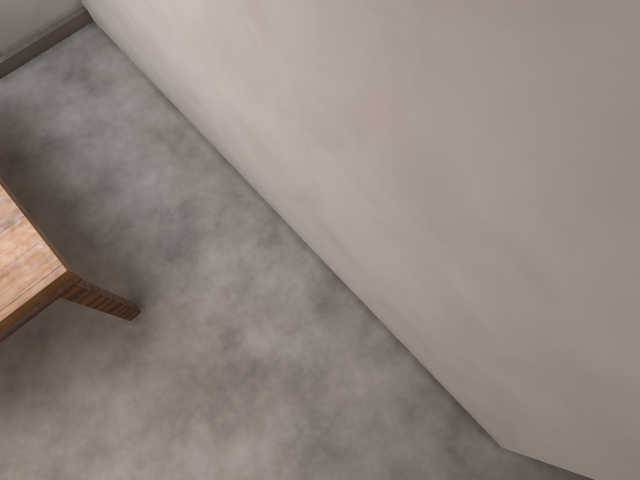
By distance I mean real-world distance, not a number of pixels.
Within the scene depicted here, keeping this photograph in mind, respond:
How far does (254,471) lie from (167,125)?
1892 millimetres

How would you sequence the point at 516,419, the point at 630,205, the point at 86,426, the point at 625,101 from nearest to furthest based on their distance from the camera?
the point at 625,101, the point at 630,205, the point at 516,419, the point at 86,426

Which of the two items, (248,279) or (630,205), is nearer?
(630,205)

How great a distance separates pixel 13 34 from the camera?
250.5 centimetres

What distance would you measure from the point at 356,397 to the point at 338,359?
0.195 meters

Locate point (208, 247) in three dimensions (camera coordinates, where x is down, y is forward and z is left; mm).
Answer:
(40, 2307, 589)

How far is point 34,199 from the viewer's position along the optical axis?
7.773ft

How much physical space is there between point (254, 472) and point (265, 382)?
0.391 meters

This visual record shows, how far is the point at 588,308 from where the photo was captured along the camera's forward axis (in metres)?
0.795

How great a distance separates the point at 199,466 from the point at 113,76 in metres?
2.222

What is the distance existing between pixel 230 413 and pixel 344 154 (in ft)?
4.787

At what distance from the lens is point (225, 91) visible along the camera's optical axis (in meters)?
1.611

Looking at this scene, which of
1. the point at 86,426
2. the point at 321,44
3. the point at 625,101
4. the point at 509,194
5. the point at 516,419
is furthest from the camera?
the point at 86,426

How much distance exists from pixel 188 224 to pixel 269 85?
128.4cm

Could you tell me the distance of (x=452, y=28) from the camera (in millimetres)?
603

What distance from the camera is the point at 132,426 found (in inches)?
80.04

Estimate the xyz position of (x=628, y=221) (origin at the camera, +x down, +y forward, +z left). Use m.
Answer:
(-0.025, 0.593, -0.419)

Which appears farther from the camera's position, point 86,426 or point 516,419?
point 86,426

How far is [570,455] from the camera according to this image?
54.83 inches

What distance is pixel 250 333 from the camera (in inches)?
85.62

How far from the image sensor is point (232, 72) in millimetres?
1413

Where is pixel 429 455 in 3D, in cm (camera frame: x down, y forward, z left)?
(99.8, 202.2, -50.7)

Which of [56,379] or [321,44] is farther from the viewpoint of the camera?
[56,379]
